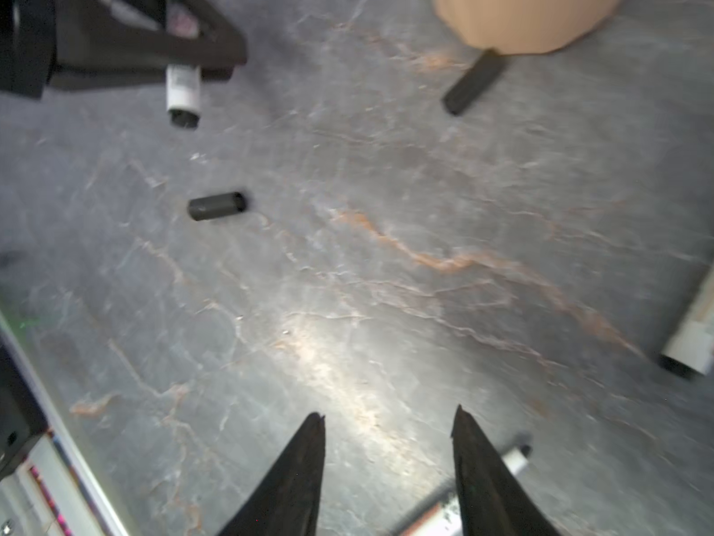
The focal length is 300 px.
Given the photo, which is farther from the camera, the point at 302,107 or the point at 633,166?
the point at 302,107

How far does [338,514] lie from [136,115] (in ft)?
0.964

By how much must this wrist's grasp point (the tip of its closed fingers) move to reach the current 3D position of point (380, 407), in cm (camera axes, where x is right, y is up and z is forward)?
(0.6, -2.7, 7.9)

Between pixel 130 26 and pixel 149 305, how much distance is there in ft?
0.535

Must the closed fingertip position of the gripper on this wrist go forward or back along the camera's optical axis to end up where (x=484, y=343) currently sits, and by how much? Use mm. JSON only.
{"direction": "forward", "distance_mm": 63}

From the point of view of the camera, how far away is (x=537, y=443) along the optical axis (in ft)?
0.486

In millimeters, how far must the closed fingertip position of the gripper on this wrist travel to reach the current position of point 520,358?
96

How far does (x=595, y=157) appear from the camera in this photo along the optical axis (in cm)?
14.3

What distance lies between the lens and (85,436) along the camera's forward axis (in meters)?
0.243

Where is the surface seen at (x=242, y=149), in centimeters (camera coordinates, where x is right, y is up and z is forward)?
(-7.7, 7.6, 21.2)

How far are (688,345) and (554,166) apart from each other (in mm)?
98

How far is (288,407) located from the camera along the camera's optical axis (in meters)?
0.193

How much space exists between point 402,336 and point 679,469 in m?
0.142

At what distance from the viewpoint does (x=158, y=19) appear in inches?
6.22

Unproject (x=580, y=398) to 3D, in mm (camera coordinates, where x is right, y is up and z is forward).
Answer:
(113, -62, 143)

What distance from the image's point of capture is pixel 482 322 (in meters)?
0.159

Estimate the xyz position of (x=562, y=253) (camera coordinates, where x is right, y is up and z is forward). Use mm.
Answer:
(108, 7, 147)

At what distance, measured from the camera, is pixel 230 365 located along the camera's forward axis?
20.7 cm

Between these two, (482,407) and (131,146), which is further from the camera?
(131,146)

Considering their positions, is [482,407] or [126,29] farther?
[482,407]

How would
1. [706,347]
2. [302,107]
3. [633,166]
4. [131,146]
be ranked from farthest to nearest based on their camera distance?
[131,146]
[302,107]
[633,166]
[706,347]

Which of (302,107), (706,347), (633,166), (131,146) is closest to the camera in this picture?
(706,347)

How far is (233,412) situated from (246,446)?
0.021m

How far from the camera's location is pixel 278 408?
19.5 cm

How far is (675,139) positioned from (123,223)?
1.148ft

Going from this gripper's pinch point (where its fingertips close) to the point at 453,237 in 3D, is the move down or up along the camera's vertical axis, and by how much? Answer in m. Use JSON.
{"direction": "up", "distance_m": 0.064}

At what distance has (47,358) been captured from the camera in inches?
10.19
